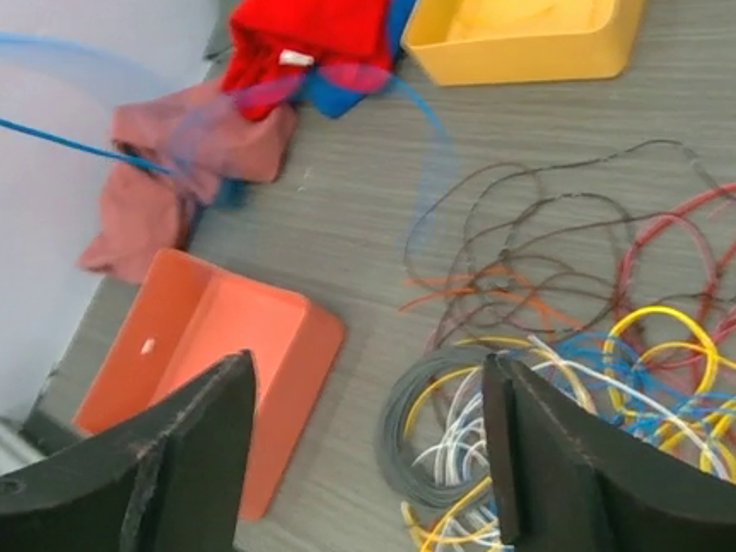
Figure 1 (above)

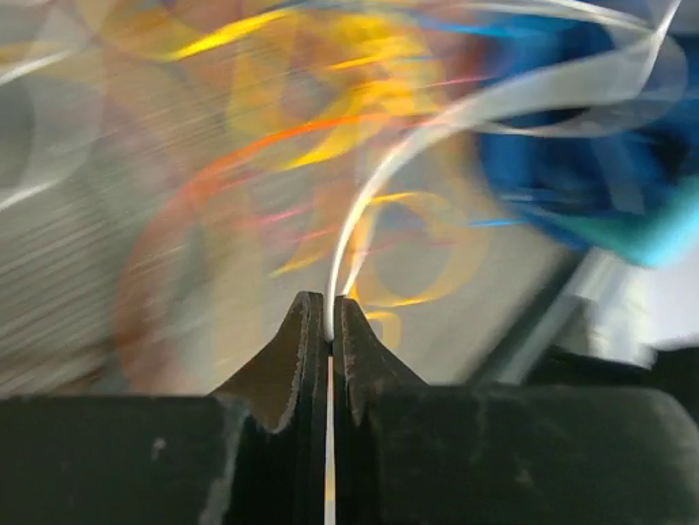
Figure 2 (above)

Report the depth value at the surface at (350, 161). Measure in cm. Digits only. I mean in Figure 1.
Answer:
64.3
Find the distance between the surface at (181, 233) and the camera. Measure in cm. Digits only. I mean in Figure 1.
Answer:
71.1
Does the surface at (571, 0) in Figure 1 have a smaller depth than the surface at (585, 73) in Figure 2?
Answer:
no
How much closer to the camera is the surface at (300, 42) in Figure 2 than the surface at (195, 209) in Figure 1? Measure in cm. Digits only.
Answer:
49.6
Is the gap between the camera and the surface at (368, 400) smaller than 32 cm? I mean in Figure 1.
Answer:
no
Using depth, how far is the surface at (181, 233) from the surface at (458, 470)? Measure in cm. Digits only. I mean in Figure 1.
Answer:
40.4
